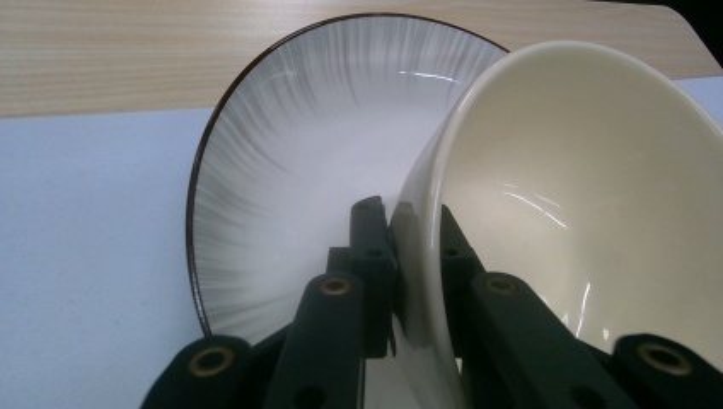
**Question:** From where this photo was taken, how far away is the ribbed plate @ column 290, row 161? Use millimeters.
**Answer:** 137

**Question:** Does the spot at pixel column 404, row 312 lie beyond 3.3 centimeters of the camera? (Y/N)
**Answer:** Y

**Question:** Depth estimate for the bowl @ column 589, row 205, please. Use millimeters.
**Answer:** 128

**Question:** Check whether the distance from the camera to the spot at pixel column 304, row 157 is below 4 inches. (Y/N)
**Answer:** N

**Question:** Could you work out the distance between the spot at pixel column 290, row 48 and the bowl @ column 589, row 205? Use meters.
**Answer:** 0.119

